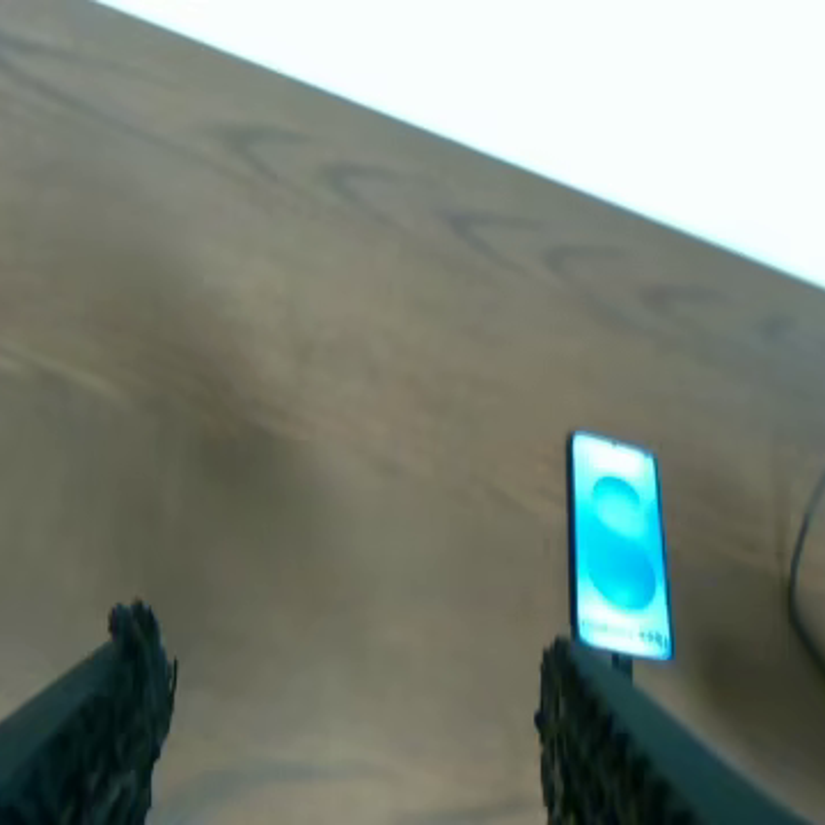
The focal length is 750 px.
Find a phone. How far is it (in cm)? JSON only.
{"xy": [617, 539], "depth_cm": 52.5}
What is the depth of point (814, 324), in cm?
74.0
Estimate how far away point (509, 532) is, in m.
0.51
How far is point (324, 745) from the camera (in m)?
0.41
